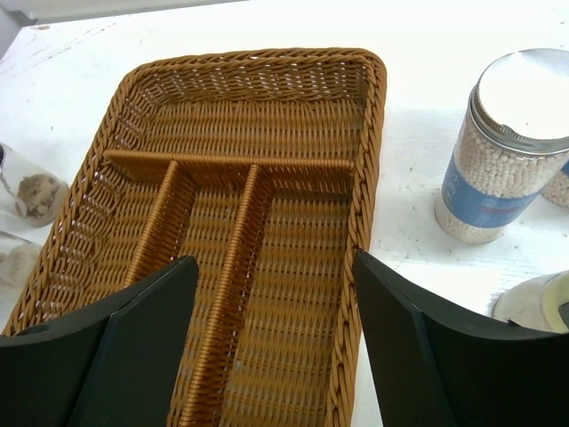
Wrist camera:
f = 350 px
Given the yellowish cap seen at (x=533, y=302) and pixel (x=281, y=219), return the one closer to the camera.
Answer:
the yellowish cap seen at (x=533, y=302)
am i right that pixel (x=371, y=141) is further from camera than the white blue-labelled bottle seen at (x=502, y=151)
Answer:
yes
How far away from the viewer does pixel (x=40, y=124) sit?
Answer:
502 millimetres
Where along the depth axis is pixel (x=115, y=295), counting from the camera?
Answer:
99 millimetres
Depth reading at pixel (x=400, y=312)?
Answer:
88 millimetres
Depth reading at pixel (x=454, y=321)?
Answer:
75 millimetres
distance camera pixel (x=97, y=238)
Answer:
365 millimetres
